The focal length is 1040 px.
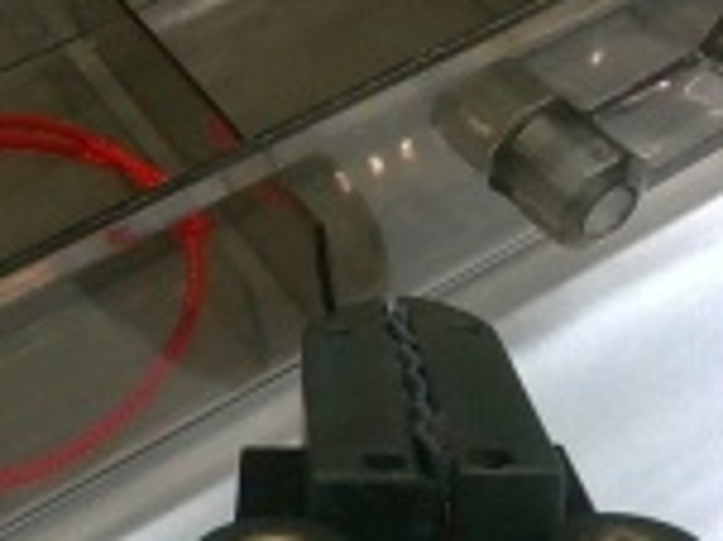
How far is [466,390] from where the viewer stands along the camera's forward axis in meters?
0.082

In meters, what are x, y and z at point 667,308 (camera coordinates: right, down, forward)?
(0.044, 0.006, 0.154)

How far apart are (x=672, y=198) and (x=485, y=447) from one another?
104 mm

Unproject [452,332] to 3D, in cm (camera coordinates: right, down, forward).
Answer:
(0.8, 0.6, 9.1)

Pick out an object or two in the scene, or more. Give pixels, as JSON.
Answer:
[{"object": "clear handle", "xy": [653, 88]}]

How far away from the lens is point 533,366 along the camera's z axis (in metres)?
0.150

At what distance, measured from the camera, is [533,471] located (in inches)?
2.85

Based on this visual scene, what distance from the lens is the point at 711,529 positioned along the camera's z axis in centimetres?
13.2

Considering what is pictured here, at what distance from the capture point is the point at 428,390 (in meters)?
0.082

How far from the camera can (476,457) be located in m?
0.074

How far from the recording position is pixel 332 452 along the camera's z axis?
0.074 meters

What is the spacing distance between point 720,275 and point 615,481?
0.039m

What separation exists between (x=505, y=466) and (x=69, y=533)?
8.5cm

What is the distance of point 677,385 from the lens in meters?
0.146
